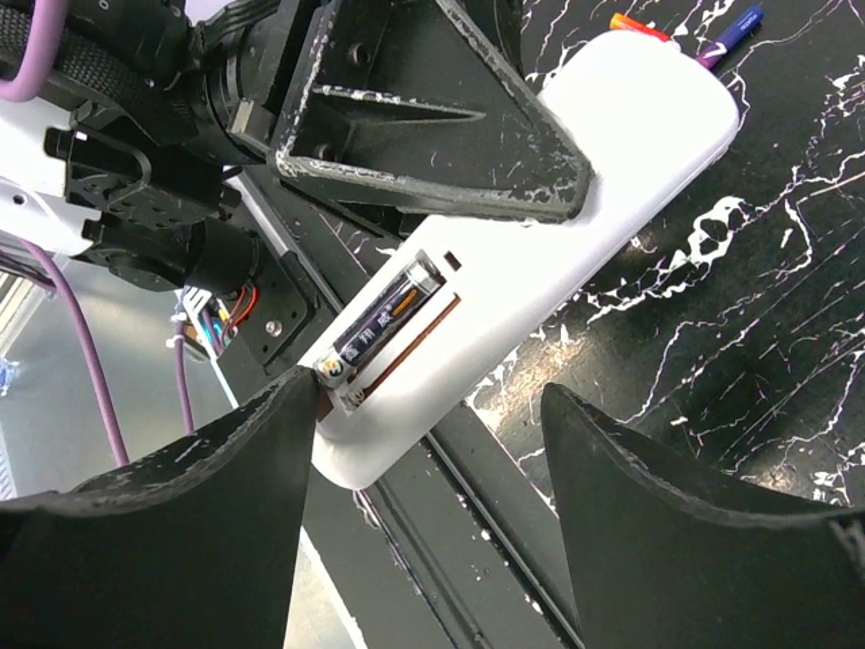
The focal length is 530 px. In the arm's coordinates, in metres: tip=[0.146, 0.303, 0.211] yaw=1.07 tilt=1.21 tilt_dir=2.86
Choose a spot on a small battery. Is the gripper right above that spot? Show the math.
Small battery: pixel (419, 280)
Going straight down, the gripper lands at: (431, 399)
Offset right in the picture: about 0.007 m (as if seen from straight overhead; perspective puts the point's pixel left of the landing spot)
Offset up in the picture: about 0.029 m
Picture right, in the arm's axes = (cos(yaw), sin(yaw)) = (cos(1.07), sin(1.07)) = (0.480, 0.877)
Picture up, in the arm's axes = (-sin(yaw), cos(yaw)) = (-0.877, 0.480)
Move = offset right * picture right + offset up * picture up = 0.007 * (0.480, 0.877) + 0.029 * (-0.877, 0.480) = (-0.022, 0.020) m
Target = tip + move = (0.146, 0.303) + (-0.022, 0.020) = (0.124, 0.323) m
Length of the move = sqrt((-0.022)^2 + 0.020^2) = 0.030 m
Lined up (within 0.02 m)? 0.030 >= 0.02, so no
